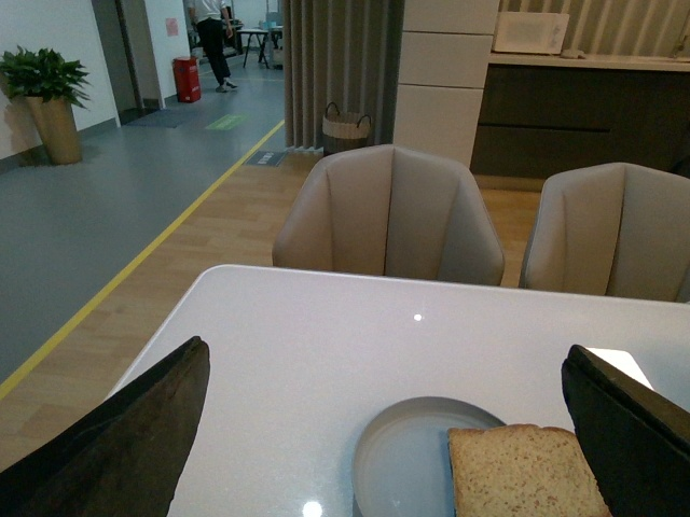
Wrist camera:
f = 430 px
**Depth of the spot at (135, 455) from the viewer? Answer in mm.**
71 mm.

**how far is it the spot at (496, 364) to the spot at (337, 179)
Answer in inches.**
19.6 in.

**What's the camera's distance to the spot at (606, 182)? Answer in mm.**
891 mm.

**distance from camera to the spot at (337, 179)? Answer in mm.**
908 mm.

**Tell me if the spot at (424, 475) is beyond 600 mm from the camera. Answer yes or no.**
No.

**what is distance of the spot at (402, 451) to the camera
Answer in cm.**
47.2 cm.

